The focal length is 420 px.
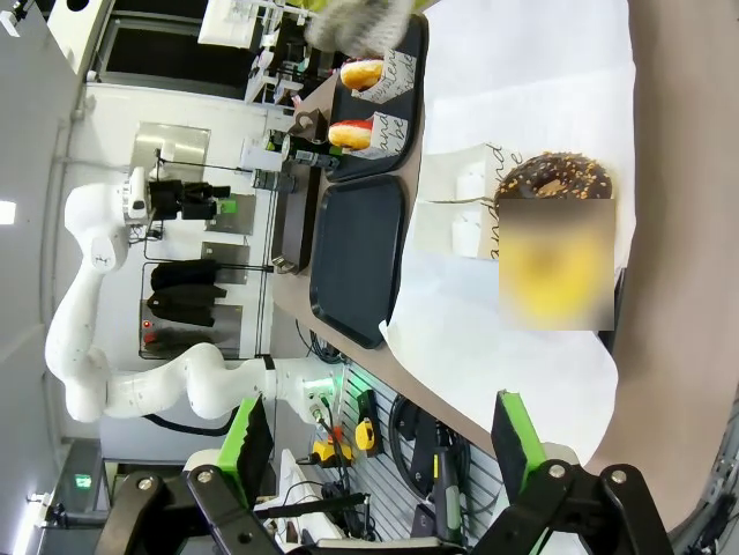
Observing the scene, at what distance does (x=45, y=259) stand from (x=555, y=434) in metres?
3.774

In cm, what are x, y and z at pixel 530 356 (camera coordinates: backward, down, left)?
(-34.1, 6.1, -13.9)

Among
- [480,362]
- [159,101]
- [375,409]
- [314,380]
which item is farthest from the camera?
[159,101]

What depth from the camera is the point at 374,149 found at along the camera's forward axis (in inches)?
22.54

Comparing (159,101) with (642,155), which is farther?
(159,101)

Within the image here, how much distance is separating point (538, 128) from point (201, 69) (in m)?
3.910

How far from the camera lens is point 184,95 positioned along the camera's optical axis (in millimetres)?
3276

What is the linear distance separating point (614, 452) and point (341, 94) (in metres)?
0.815

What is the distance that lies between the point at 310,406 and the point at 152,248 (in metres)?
3.005

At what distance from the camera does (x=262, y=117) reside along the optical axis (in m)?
3.616

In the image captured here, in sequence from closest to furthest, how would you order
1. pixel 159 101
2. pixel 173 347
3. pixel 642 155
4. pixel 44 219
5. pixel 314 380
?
pixel 642 155 → pixel 314 380 → pixel 44 219 → pixel 159 101 → pixel 173 347

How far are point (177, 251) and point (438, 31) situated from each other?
3.544m

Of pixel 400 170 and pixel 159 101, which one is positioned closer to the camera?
pixel 400 170

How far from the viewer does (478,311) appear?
1.347 ft

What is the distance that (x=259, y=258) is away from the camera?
151.05 inches

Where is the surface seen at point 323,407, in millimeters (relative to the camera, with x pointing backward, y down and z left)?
(-1079, 324, 124)

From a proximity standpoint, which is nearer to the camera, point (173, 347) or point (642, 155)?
point (642, 155)

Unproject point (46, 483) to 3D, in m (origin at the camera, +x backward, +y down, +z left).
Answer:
(-2.507, 1.695, 2.771)

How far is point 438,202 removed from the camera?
1.464 feet

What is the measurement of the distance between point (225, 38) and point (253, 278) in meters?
2.145

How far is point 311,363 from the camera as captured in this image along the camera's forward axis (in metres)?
1.135

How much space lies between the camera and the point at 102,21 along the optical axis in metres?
2.717

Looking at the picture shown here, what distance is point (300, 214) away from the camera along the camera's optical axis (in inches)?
39.75
